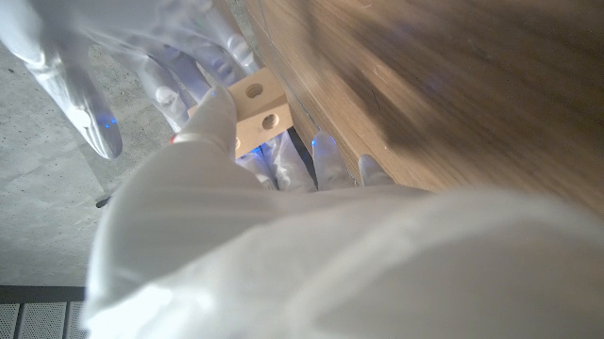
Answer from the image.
- Quick one: depth of the surface at (112,72), in cm? Just the number.
= 58.7
- As seen in the photo, which lies farther from the camera: the surface at (232,147) or the surface at (263,232)?
= surface at (232,147)
- At what distance from the camera does the surface at (337,19) appear, in cm? Just the number.
= 19.5
- What's the range from the camera to the surface at (315,48), in cm? Just the number.
= 27.1
- Depth to the surface at (464,153), please. (Unit: cm) Just the number.
= 12.9
- How far does the camera sit from the surface at (263,167), in cm? Just the number.
= 14.3
